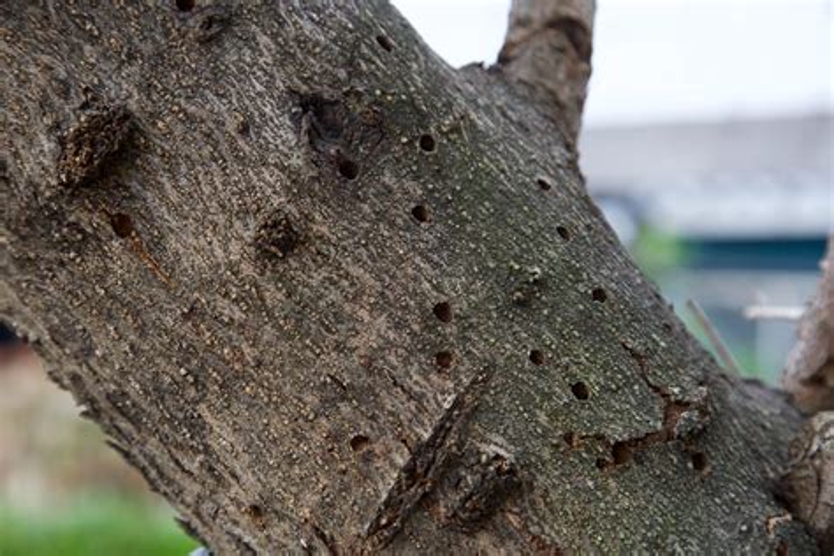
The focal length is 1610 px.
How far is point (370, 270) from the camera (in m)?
0.46
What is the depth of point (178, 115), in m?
0.46
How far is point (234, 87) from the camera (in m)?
0.46
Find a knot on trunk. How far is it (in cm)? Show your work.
Location: (477, 486)
Endpoints: (444, 519), (509, 454)
Size in pixels = sqrt((509 - 444)^2 + (519 - 454)^2) = 92 px
Real size: about 2.6 cm
Depth = focal length * real size / size in pixels = 1610 * 2.6 / 92 = 45.5 cm
